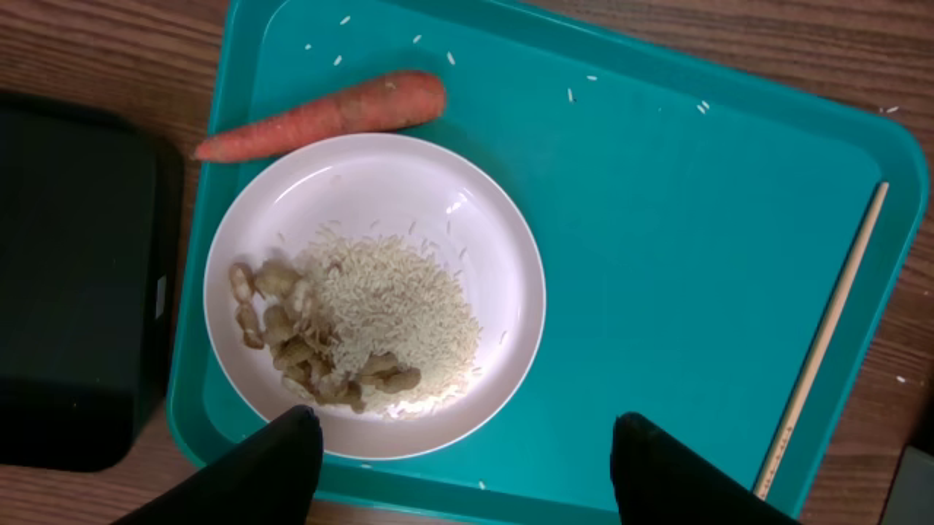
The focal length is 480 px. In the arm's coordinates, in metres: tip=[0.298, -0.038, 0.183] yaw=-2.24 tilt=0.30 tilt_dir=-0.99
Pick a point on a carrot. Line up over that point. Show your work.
Carrot: pixel (394, 102)
Going straight down, the gripper lands at: (436, 269)
Gap right in the picture ≈ -0.020 m
Gap up in the picture ≈ 0.087 m
Picture right, in the arm's axes = (cos(yaw), sin(yaw)) = (cos(-2.24), sin(-2.24)) = (-0.620, -0.784)
Picture up, in the arm's axes = (-sin(yaw), cos(yaw)) = (0.784, -0.620)
Move = gap right × picture right + gap up × picture up = -0.020 × (-0.620, -0.784) + 0.087 × (0.784, -0.620) = (0.081, -0.038) m
New position = tip + move = (0.298, -0.038) + (0.081, -0.038) = (0.379, -0.076) m
Length of the move = √(0.081² + (-0.038)²) = 0.089 m
Lined up before moving (within 0.02 m)? 0.089 ≥ 0.02, so no
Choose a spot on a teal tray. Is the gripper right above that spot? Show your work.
Teal tray: pixel (692, 206)
Going straight down, the gripper lands at: (436, 269)
Gap right in the picture ≈ 0.156 m
Gap up in the picture ≈ 0.035 m
Picture right, in the arm's axes = (cos(yaw), sin(yaw)) = (cos(-2.24), sin(-2.24)) = (-0.620, -0.784)
Picture up, in the arm's axes = (-sin(yaw), cos(yaw)) = (0.784, -0.620)
Move = gap right × picture right + gap up × picture up = 0.156 × (-0.620, -0.784) + 0.035 × (0.784, -0.620) = (-0.069, -0.144) m
New position = tip + move = (0.298, -0.038) + (-0.069, -0.144) = (0.229, -0.182) m
Length of the move = √((-0.069)² + (-0.144)²) = 0.160 m
Lined up (within 0.02 m)? 0.160 ≥ 0.02, so no
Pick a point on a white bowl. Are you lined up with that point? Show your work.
White bowl: pixel (355, 181)
Going straight down, the gripper lands at: (436, 269)
Gap right in the picture ≈ -0.044 m
Gap up in the picture ≈ 0.049 m
Picture right, in the arm's axes = (cos(yaw), sin(yaw)) = (cos(-2.24), sin(-2.24)) = (-0.620, -0.784)
Picture up, in the arm's axes = (-sin(yaw), cos(yaw)) = (0.784, -0.620)
Move = gap right × picture right + gap up × picture up = -0.044 × (-0.620, -0.784) + 0.049 × (0.784, -0.620) = (0.066, 0.004) m
New position = tip + move = (0.298, -0.038) + (0.066, 0.004) = (0.364, -0.034) m
Length of the move = √(0.066² + 0.004²) = 0.066 m
Lined up (within 0.02 m)? 0.066 ≥ 0.02, so no
